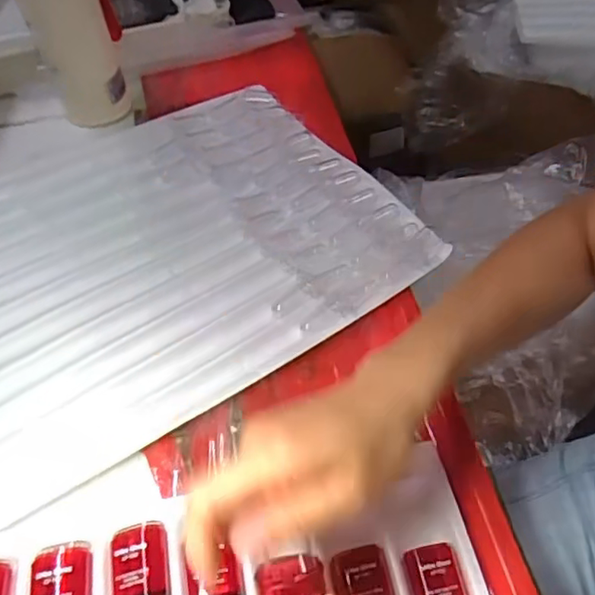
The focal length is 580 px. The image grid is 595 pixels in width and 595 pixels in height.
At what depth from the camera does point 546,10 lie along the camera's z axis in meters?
1.030

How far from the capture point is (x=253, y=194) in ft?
1.746

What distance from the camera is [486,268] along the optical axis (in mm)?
369

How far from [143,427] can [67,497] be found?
60 mm

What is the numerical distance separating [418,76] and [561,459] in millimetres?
949

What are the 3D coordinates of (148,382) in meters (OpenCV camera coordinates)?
(-0.103, 0.060, 0.425)

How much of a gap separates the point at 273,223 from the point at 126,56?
294 mm

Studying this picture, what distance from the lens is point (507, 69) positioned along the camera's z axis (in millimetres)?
994

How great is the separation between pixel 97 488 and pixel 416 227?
1.013ft

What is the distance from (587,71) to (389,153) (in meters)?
0.461

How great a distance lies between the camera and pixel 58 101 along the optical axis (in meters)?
0.622

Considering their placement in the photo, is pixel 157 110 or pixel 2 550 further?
pixel 157 110

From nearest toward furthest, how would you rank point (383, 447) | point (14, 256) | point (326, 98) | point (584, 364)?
point (383, 447) → point (14, 256) → point (326, 98) → point (584, 364)

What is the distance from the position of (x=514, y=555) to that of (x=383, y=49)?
1069 millimetres

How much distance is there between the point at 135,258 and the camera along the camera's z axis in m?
0.498

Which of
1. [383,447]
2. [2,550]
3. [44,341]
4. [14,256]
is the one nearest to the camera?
[383,447]

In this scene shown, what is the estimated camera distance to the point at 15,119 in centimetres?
62.6

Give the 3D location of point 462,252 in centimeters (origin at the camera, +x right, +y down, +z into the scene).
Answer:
(22.0, -5.9, 74.7)

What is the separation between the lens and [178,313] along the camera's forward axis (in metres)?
0.460

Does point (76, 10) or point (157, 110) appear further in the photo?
point (157, 110)

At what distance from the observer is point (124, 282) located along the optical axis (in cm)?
48.3

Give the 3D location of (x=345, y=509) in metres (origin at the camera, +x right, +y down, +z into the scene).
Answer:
(0.022, 0.094, 0.254)
